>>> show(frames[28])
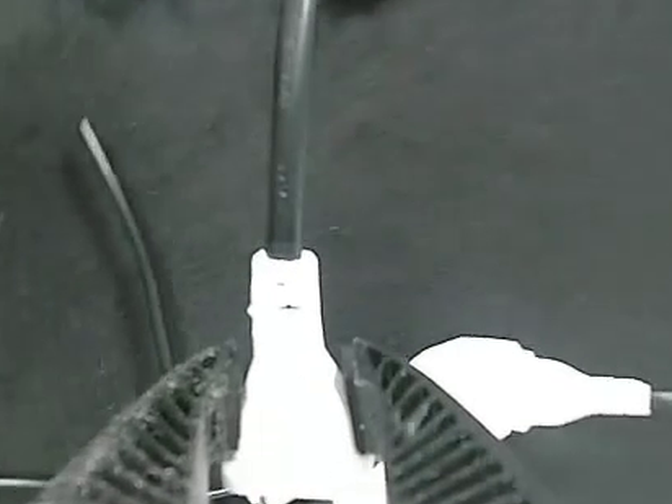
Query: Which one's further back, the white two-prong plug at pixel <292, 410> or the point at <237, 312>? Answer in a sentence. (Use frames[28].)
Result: I think the point at <237, 312>.
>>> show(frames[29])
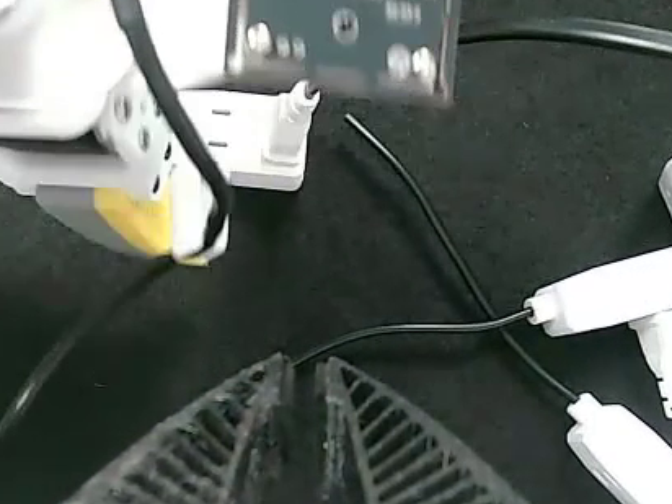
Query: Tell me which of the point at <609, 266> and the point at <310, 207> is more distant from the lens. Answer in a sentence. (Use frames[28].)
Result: It's the point at <609, 266>.
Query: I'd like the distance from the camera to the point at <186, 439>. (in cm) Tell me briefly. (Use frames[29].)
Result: About 10.7 centimeters.
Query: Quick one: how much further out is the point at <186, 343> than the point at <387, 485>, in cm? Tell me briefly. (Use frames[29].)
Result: Roughly 16.5 centimeters.
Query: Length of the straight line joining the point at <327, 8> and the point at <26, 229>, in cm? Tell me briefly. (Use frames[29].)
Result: Close to 17.5 centimeters.
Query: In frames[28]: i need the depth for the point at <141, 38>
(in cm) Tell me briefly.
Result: About 20.9 centimeters from the camera.
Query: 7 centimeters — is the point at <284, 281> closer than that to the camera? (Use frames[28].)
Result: No.
